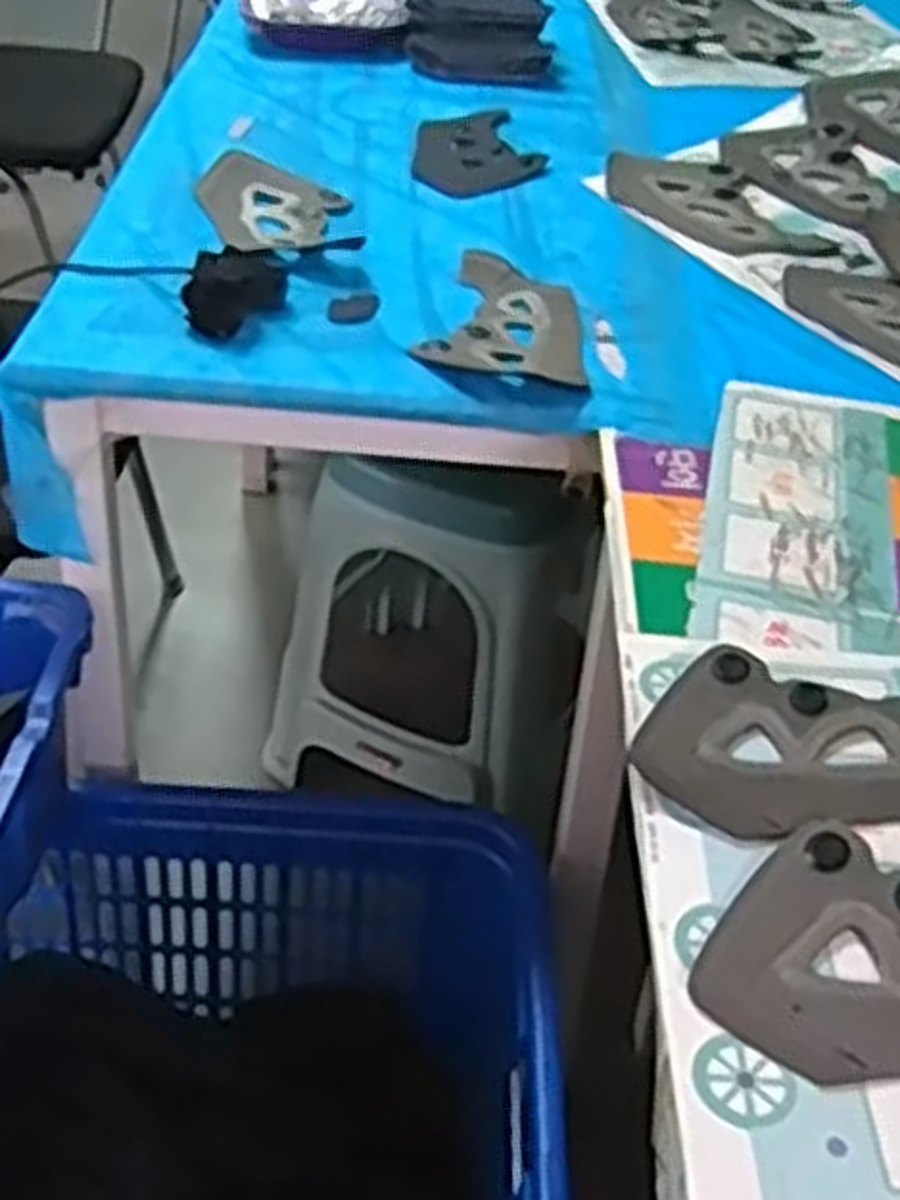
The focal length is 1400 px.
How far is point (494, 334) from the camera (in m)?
1.05
